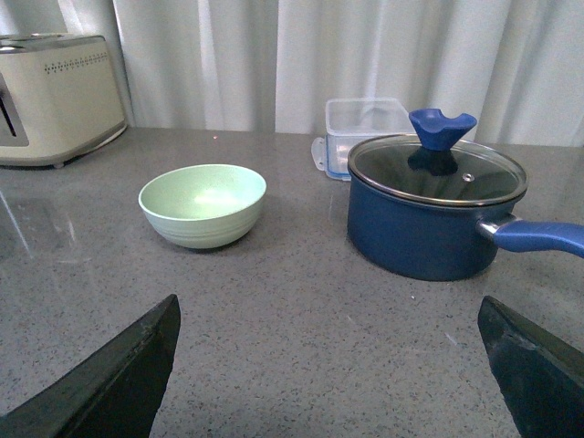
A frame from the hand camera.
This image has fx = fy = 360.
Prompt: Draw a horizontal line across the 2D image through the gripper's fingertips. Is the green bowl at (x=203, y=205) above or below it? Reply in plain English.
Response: In the 2D image, the green bowl at (x=203, y=205) is above the gripper's fingertips.

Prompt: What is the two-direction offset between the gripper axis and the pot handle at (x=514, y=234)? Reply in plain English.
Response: Shift 0.162 m right and 0.077 m down.

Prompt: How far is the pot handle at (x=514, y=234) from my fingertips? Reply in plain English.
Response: 0.241 m, roughly.

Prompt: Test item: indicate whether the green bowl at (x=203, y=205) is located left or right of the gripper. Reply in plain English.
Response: Confirmed: left.

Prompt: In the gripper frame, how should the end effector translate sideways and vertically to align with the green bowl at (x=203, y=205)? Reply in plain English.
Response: You'd move 0.117 m left and 0.133 m down.

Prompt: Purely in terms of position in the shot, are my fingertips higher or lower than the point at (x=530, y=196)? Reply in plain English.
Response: The fingertips are lower in the shot.

